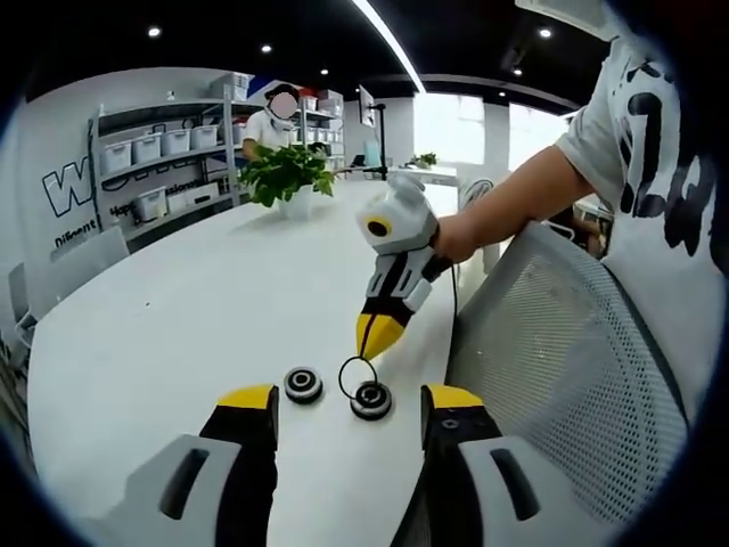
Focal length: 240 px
Operator: depth of point 442,145
Answer in m. Round it. Format: JSON
Robot: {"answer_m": 4.55}
Operator: Give the depth of point 530,124 relative to the camera. Answer in m. Round it. Format: JSON
Robot: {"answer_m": 3.48}
Operator: From the camera, how far is point 337,347? Answer in m. Round it. Format: JSON
Robot: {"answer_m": 0.31}
Operator: Is point 170,251 more than 0.28 m from where the picture was taken? Format: JSON
Robot: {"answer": true}
